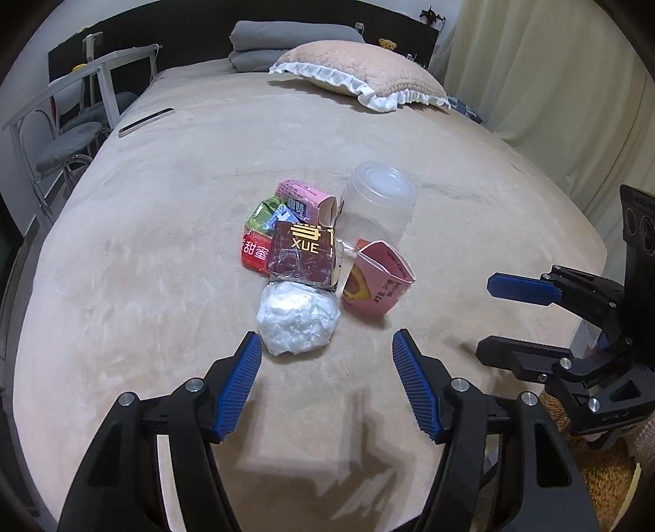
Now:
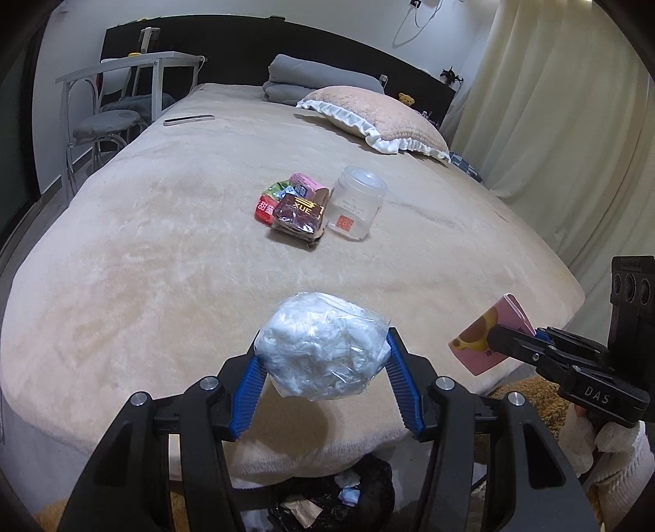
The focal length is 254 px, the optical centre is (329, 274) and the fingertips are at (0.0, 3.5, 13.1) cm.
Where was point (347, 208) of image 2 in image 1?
[364, 217]
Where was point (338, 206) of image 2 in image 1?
[352, 214]
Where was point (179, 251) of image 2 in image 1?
[160, 357]
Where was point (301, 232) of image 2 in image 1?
[313, 286]
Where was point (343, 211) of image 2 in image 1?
[359, 223]
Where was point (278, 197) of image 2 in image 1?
[269, 229]
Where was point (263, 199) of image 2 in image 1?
[248, 237]
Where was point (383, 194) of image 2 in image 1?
[413, 203]
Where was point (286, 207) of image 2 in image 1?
[284, 253]
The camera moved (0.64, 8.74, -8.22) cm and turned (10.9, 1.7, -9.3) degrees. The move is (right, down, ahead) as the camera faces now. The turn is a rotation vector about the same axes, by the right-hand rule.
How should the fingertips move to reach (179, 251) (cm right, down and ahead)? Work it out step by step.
Same point in image 1: (160, 357)
Lens distortion: too large to triangulate
Depth ≈ 21.5 cm
Right of the camera ≈ -14.5 cm
Down from the camera ≈ -2.1 cm
From the fingertips = (right, down, depth) − fingertips = (-14.5, -2.1, 21.5) − (0.0, 3.5, 13.1) = (-14.5, -5.6, 8.4) cm
Would closing now pinch that exact spot? no
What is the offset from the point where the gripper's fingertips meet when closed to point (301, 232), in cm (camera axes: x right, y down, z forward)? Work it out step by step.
Same point in image 1: (313, 286)
Lens distortion: small
With the camera's turn undone = (313, 286) rotated by (-10.9, -1.7, 9.3) degrees = (299, 332)
Shift in y = 332 − 232 = 100 px
Pixels from centre = 332 − 274 = 58 px
Depth = (focal length × move down − pixels from centre × move ahead) ÷ shift = (254 × 8.74 − 58 × (-8.22)) ÷ 100 = (2219.96 − (-476.76)) ÷ 100 = 2696.72 ÷ 100 = 27.0 cm
Right of the camera = (x − centre x) × depth ÷ focal length = (301 − 329) × 27.0 ÷ 254 = -3.0 cm
Down from the camera = (y − centre y) × depth ÷ focal length = (232 − 274) × 27.0 ÷ 254 = -4.5 cm
From the fingertips = (right, down, depth) − fingertips = (-3.0, -4.5, 27.0) − (0.0, 3.5, 13.1) = (-3.0, -8.0, 13.9) cm
Would closing now pinch that exact spot? no
